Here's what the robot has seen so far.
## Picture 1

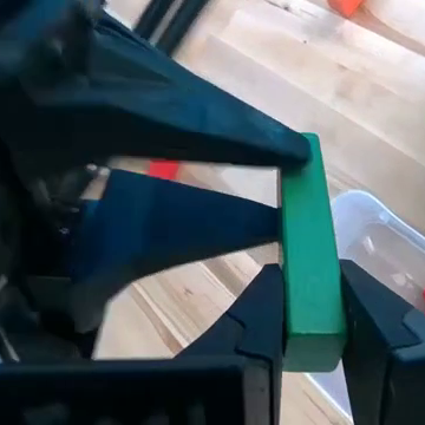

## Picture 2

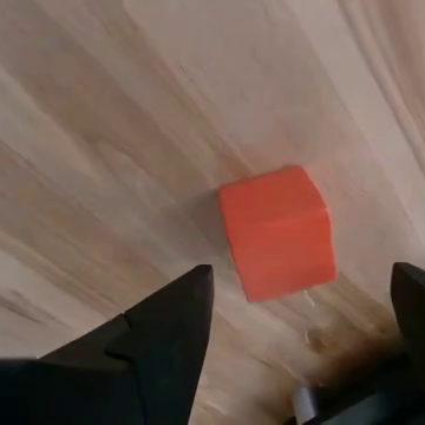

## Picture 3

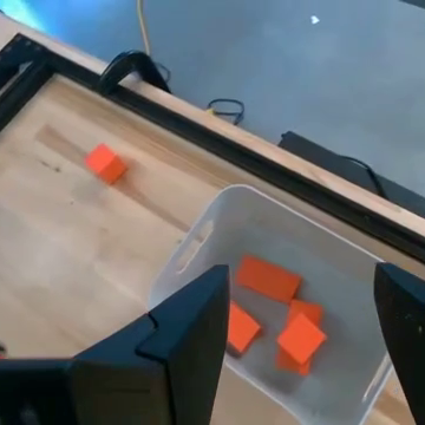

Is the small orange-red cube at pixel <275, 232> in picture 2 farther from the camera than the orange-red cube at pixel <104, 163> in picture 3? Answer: no
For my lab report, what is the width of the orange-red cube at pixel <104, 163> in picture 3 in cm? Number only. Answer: 4.5
